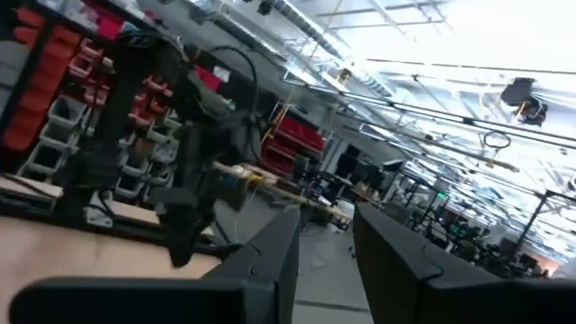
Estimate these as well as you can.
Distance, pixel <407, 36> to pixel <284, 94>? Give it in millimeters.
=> around 2289 millimeters
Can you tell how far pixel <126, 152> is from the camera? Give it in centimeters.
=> around 226.7 centimeters
